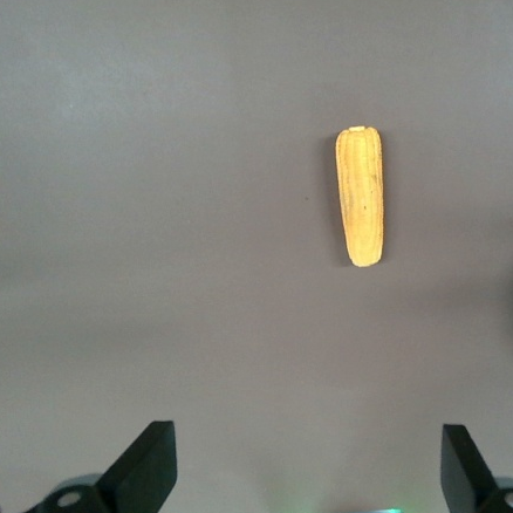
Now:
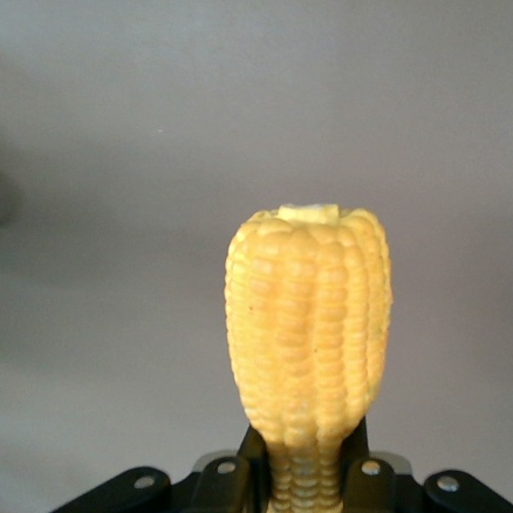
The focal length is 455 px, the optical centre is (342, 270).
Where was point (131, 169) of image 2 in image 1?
[49, 156]
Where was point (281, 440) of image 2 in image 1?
moved
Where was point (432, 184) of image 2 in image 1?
[327, 113]
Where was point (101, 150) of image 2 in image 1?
[14, 144]
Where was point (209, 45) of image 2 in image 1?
[104, 25]
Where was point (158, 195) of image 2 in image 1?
[81, 175]
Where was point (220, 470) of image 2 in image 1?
on the gripper
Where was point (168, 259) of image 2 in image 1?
[102, 237]
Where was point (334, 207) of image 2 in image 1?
moved
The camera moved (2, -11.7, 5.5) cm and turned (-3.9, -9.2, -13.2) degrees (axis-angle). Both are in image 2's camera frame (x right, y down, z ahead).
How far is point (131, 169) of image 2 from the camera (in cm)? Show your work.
Match in image 1: (49, 156)
Lens distortion: small
Corrected for the turn = (49, 156) rotated by (3.9, 9.2, 13.2) degrees = (172, 80)
Shift in y = 80 − 169 = -89 px
Pixels from centre = 80 − 270 = -190 px
Depth = (focal length × move down − pixels from centre × move ahead) ÷ shift = (455 × (-11.7) − (-190) × 5.5) ÷ (-89) = (-5323.5 − (-1045)) ÷ (-89) = -4278.5 ÷ (-89) = 48.1 cm
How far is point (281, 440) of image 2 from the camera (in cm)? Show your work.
Match in image 1: it moved, so can't triangulate
Depth by eye ≈ 12.8 cm
